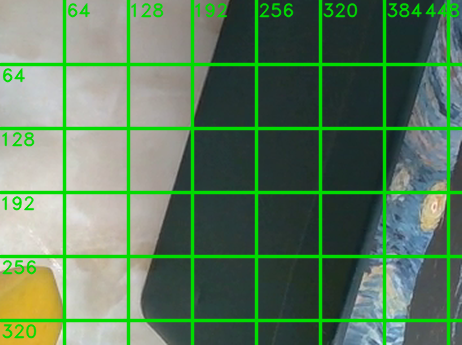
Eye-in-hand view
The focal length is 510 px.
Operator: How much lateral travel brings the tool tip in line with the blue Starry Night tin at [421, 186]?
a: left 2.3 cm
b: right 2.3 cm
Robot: b
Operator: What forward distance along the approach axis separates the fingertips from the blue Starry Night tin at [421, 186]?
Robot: 2.0 cm
